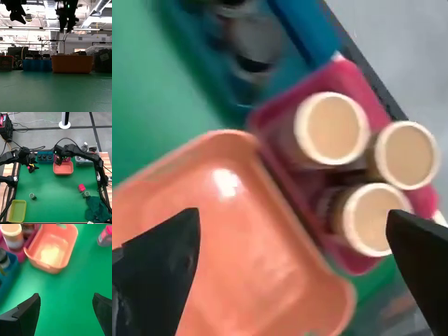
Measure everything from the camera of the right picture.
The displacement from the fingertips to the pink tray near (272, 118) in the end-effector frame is 0.7 centimeters to the left, 0.1 centimeters up and 18.5 centimeters forward.
